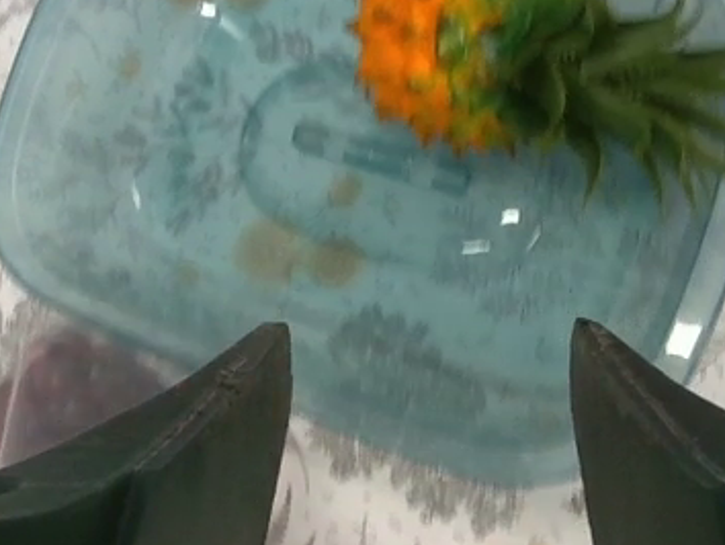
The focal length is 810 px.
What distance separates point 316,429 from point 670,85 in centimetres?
24.9

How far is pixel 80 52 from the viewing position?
522mm

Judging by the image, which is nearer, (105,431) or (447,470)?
(105,431)

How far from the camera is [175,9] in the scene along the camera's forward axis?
500mm

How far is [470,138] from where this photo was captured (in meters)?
0.339

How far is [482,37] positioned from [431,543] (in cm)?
24.2

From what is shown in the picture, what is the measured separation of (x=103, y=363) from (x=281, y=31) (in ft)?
0.712

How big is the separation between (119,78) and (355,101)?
0.160m

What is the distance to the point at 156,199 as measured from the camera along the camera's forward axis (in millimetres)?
484

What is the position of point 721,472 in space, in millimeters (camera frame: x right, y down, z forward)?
(36, 20, 78)

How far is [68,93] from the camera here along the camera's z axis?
1.706 feet

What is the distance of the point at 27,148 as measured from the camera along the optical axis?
0.432 meters

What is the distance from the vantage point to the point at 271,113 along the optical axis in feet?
1.522

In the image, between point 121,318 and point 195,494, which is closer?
point 195,494

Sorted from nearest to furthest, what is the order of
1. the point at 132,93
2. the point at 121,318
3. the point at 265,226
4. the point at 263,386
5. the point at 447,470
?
1. the point at 263,386
2. the point at 447,470
3. the point at 121,318
4. the point at 265,226
5. the point at 132,93

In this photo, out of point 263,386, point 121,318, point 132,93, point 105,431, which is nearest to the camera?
point 105,431

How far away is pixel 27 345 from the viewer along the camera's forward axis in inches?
19.77

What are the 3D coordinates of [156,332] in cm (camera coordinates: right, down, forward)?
(-9.4, 2.7, 38.2)

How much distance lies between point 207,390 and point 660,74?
24.2 centimetres

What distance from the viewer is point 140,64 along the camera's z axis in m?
0.503

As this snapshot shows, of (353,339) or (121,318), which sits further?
(353,339)

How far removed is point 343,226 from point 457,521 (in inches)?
6.41

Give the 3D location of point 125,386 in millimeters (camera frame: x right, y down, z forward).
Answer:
(-132, 63, 468)
